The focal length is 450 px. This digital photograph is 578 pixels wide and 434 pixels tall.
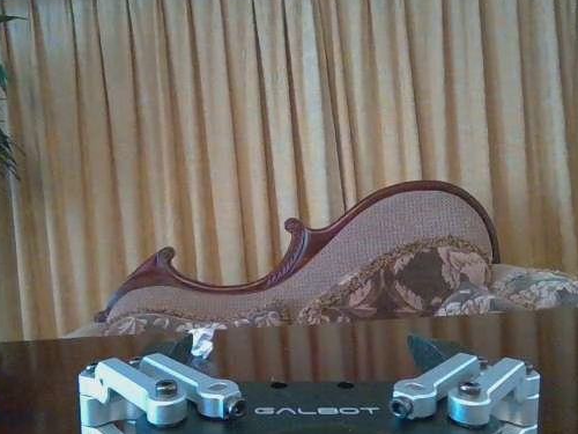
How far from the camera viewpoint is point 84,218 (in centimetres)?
252.6

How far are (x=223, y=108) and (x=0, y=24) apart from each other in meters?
1.367

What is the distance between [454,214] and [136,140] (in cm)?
170.1

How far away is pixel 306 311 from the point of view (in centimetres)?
160.7

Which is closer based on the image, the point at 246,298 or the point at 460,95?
the point at 246,298

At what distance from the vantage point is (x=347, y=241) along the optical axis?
1846 millimetres

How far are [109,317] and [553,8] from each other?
101.96 inches

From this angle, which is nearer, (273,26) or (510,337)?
(510,337)

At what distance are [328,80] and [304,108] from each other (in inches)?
7.74

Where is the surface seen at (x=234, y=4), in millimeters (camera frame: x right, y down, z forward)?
(-294, -1134, 2453)

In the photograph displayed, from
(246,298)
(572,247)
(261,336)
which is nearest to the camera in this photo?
(261,336)

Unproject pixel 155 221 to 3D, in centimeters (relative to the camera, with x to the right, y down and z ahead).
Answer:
(-74.1, 2.7, 249.6)

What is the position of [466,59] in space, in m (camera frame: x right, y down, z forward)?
(0.912, -0.808, 2.377)

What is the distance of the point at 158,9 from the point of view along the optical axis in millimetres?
2484

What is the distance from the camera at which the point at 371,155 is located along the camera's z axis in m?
2.437

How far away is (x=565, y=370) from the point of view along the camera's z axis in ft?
1.465

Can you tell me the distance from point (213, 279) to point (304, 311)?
96.5cm

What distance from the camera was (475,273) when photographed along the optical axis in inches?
60.54

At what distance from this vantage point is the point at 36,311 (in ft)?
8.297

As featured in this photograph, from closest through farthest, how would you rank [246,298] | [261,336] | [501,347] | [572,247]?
[501,347] → [261,336] → [246,298] → [572,247]

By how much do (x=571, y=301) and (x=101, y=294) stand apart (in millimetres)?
2290

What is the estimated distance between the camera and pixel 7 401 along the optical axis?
475 mm

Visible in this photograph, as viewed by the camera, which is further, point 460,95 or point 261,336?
point 460,95
